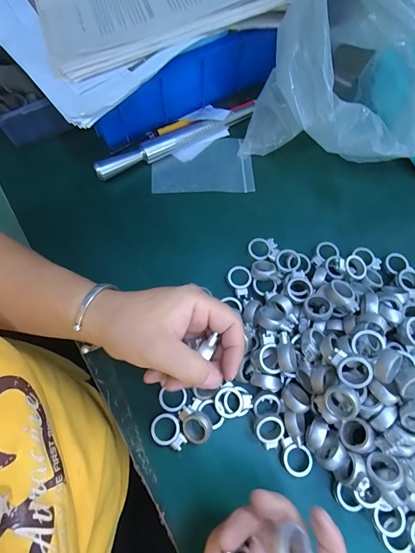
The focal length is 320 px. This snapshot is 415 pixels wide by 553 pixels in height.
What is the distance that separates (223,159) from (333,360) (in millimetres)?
269

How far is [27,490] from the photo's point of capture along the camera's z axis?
195 millimetres

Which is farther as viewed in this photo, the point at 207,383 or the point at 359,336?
the point at 359,336

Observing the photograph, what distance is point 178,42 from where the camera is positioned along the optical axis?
0.311m

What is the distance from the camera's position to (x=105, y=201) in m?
0.392

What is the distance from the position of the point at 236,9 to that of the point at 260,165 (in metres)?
0.153

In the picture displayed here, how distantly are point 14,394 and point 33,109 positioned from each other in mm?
315

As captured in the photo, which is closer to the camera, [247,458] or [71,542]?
[71,542]

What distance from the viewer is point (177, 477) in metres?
0.287

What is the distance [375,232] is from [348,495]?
0.881ft

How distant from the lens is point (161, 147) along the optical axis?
387mm

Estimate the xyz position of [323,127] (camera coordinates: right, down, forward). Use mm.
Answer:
(105, -134, 288)

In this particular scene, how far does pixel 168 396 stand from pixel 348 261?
222 mm

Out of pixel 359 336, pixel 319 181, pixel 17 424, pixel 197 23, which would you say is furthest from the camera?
pixel 319 181

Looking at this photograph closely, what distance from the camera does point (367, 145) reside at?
0.322 meters

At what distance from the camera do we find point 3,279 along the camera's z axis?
246mm

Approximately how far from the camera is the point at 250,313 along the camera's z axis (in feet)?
1.006

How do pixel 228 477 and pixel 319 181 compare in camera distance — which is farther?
pixel 319 181

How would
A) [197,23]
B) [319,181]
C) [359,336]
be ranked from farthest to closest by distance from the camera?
1. [319,181]
2. [197,23]
3. [359,336]

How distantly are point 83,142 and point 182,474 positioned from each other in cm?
38.8

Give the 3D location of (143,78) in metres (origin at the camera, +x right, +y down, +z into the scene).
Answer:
(-0.061, -0.190, 0.308)

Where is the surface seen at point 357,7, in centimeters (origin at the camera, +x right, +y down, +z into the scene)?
(14.2, -25.6, 30.3)

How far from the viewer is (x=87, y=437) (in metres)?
0.286
